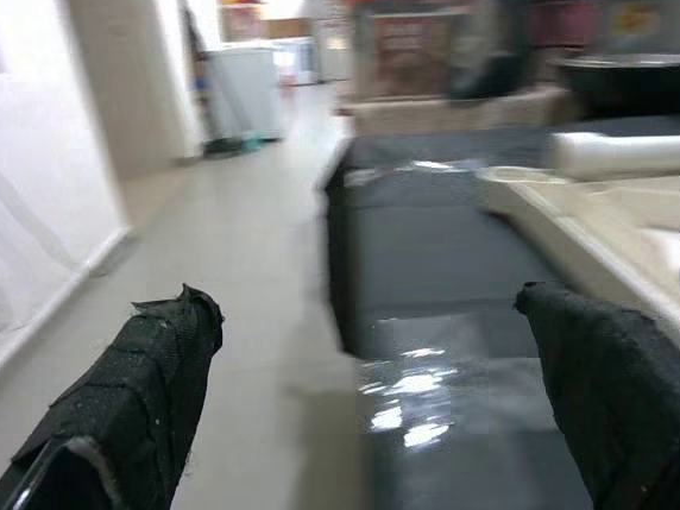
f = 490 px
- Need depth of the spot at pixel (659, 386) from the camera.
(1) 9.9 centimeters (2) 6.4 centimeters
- (2)
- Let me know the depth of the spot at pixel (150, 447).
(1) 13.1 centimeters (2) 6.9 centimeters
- (2)
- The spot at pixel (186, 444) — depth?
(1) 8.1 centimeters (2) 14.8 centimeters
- (1)
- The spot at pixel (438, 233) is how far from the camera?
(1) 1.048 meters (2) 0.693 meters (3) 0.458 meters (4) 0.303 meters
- (3)
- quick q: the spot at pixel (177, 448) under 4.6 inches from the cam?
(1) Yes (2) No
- (1)
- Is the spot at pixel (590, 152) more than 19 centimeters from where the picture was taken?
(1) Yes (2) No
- (1)
